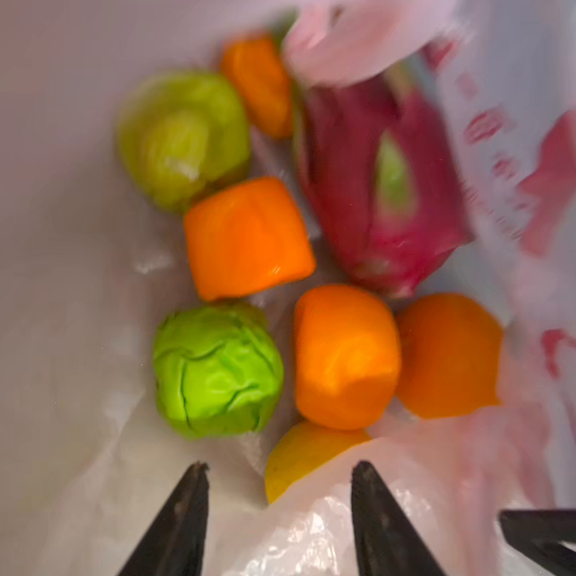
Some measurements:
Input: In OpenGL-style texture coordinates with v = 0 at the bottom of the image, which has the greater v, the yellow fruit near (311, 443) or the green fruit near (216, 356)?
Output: the green fruit
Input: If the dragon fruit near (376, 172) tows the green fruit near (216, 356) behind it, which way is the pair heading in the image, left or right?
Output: right
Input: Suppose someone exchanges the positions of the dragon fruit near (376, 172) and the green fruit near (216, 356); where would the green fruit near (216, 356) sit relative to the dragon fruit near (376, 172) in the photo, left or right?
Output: right
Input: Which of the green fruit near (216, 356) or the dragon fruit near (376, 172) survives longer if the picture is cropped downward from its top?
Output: the green fruit
